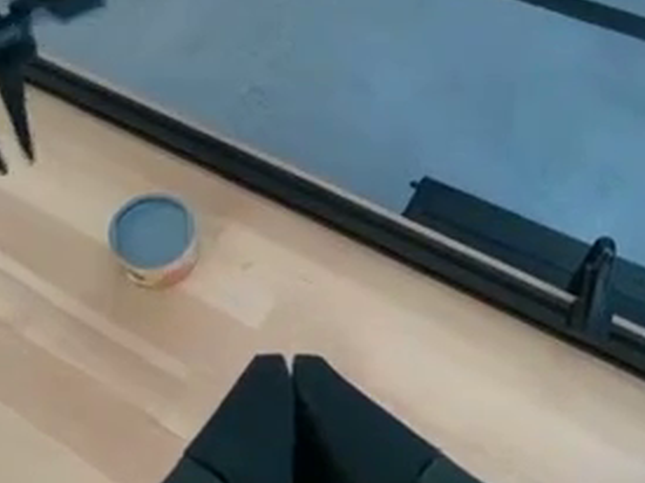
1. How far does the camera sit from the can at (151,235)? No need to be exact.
22 inches
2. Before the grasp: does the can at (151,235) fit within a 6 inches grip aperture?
yes
